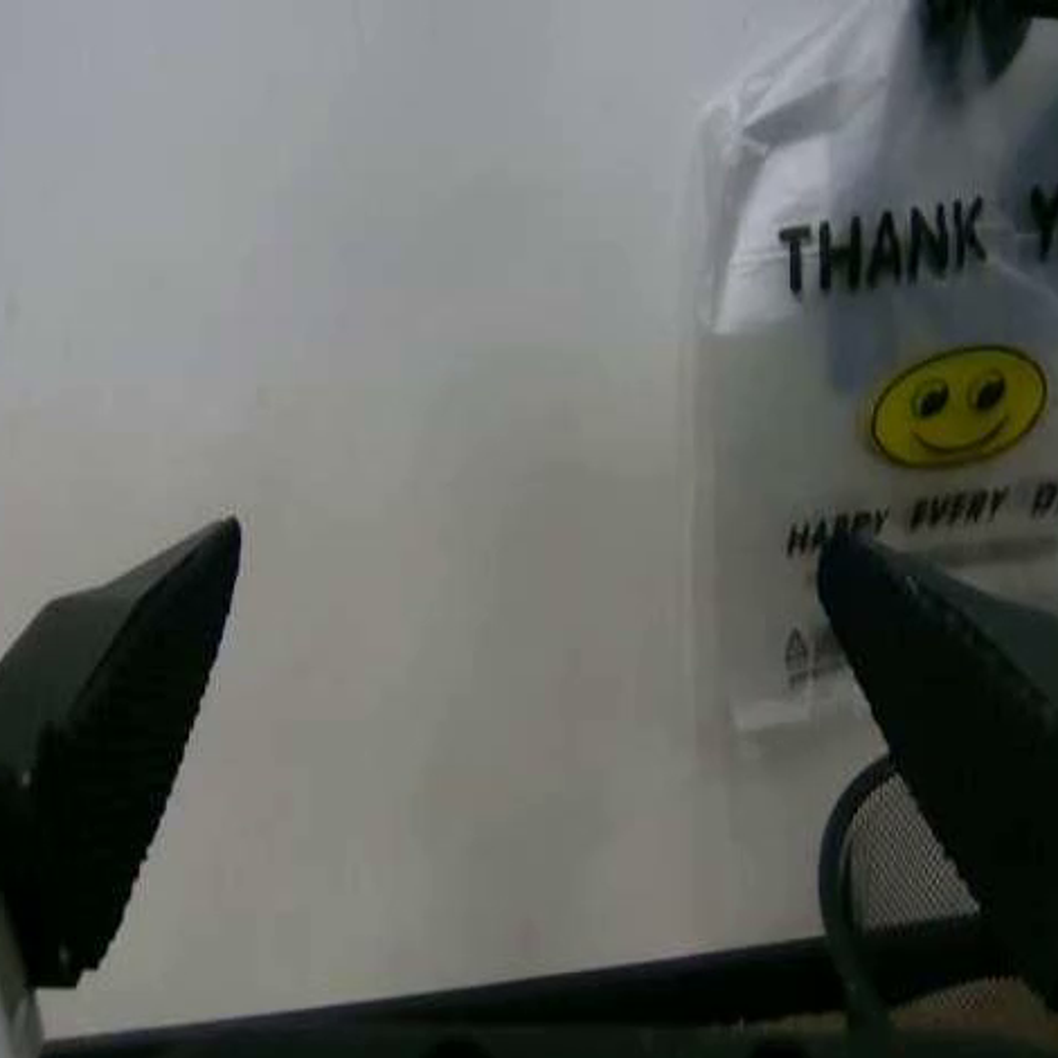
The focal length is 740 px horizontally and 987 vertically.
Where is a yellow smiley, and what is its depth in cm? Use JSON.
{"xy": [960, 406], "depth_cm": 47.1}
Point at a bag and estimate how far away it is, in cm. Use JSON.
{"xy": [946, 359], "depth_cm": 46.3}
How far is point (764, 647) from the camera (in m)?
0.513
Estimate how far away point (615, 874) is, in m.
0.576
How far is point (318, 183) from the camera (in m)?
0.474
